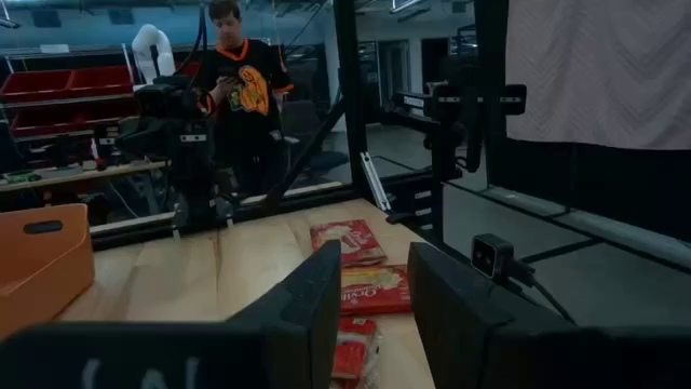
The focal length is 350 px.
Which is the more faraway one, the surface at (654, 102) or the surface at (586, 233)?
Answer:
the surface at (586, 233)
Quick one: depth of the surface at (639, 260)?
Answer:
about 2.07 meters
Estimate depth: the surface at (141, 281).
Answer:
about 0.54 meters
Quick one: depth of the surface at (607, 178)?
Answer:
about 2.40 meters
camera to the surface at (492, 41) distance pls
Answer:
about 2.59 meters
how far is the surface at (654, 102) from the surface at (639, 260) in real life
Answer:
about 0.93 meters
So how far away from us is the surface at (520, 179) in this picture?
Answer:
about 3.09 meters
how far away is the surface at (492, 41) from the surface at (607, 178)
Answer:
about 1.27 meters
